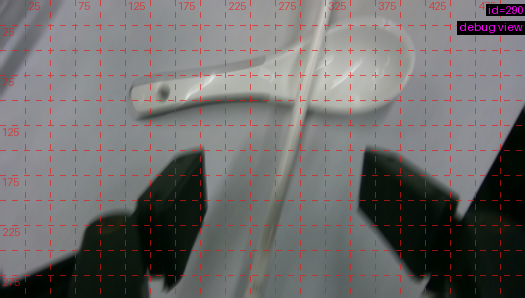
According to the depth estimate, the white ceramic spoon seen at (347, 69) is 13.4 cm from the camera.
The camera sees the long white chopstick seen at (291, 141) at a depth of 13.9 cm.
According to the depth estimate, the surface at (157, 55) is 13.8 cm from the camera.
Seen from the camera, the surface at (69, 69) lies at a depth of 13.5 cm.
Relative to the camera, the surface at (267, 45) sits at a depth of 14.1 cm.
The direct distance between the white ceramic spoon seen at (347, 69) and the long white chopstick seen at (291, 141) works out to 4.6 cm.
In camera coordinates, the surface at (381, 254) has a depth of 14.0 cm.
